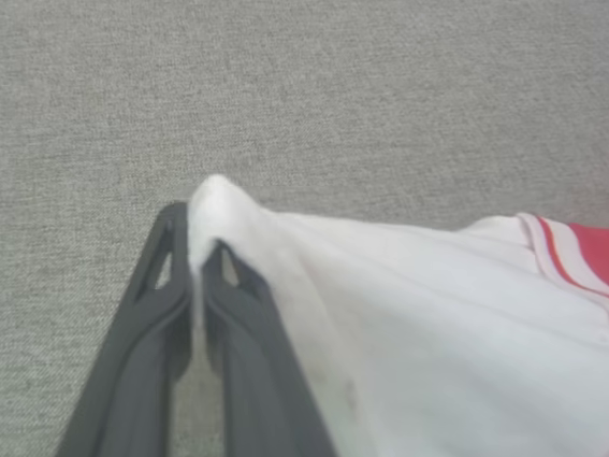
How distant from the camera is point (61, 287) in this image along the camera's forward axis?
0.160 m

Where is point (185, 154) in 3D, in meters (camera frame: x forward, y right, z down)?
(0.193, -0.045, -0.028)

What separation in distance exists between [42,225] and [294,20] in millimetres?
151

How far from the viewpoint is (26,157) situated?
181mm

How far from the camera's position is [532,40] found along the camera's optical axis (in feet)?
0.859

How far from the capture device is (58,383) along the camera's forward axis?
148 mm

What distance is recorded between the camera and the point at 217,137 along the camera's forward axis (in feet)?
0.657

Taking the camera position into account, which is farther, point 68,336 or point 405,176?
point 405,176

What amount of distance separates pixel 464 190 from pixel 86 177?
0.141 metres

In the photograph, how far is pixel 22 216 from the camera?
169mm

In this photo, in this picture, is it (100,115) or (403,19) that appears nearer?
(100,115)

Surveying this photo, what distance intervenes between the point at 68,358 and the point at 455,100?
0.598 ft

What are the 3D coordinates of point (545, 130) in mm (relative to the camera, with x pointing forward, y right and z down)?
(230, 99, -41)

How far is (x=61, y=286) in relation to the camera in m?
0.161

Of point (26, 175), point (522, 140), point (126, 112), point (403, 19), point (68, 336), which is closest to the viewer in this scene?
point (68, 336)

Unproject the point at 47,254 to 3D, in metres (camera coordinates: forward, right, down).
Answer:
(0.165, -0.084, 0.009)

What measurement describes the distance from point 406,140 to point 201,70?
9.0 cm

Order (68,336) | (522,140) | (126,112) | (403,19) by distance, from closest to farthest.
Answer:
(68,336), (126,112), (522,140), (403,19)

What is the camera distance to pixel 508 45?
0.257m

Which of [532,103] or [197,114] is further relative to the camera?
[532,103]

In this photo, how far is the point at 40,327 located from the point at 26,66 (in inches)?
4.68

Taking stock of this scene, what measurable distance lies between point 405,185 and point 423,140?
0.025 metres

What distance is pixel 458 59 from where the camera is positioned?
245mm
